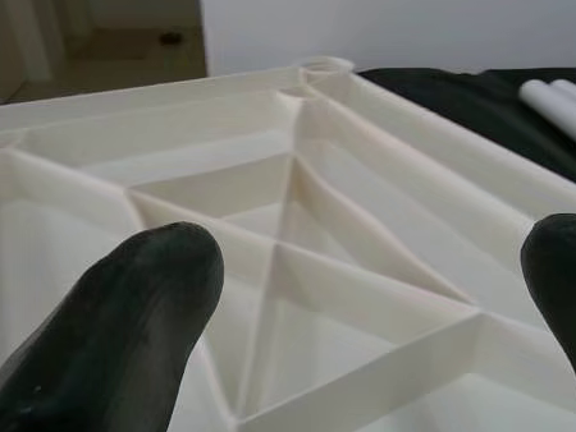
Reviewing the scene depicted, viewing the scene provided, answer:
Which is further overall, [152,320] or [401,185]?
[401,185]

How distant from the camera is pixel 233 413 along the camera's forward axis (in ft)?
0.565

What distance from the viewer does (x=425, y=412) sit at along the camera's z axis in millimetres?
197

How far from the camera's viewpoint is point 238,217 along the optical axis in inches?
12.10

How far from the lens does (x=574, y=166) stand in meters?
0.370

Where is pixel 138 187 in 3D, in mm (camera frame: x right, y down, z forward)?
(-85, -17, 307)

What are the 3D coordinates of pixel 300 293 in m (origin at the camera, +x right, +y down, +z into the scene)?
(0.006, 0.036, 0.240)

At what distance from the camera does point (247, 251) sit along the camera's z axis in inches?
10.14

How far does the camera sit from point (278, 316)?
232 millimetres

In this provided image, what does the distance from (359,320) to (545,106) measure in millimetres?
346

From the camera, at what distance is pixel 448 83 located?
0.515 metres

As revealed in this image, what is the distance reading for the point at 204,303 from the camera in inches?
3.77

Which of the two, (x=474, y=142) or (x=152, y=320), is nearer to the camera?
(x=152, y=320)

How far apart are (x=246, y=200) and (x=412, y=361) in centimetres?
15.5

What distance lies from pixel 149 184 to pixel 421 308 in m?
0.176

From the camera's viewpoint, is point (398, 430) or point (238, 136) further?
point (238, 136)

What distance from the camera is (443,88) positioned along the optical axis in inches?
19.65

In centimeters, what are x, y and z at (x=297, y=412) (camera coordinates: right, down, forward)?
(0.3, 6.5, 17.4)

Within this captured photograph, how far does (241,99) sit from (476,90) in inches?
9.51

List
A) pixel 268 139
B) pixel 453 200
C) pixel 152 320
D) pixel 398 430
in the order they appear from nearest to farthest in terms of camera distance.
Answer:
1. pixel 152 320
2. pixel 398 430
3. pixel 453 200
4. pixel 268 139

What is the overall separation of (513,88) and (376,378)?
436 millimetres

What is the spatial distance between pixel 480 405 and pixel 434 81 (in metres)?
0.385

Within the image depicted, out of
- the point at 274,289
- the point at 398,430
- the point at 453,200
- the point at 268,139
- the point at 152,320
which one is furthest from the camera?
the point at 268,139
